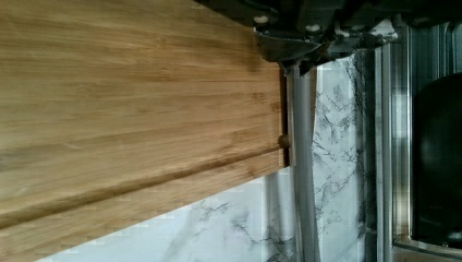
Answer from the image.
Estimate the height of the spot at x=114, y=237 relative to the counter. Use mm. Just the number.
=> 0
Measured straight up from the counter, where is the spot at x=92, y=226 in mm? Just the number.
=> 19
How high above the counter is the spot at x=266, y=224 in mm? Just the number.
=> 0
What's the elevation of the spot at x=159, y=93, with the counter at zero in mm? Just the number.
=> 20
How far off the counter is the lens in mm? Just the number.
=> 150
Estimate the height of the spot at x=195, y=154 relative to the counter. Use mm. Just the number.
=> 19
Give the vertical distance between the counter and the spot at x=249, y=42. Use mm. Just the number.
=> 20
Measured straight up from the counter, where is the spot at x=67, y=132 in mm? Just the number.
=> 20
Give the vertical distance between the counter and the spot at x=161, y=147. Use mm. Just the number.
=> 19
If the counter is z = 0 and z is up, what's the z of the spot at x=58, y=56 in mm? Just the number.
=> 21
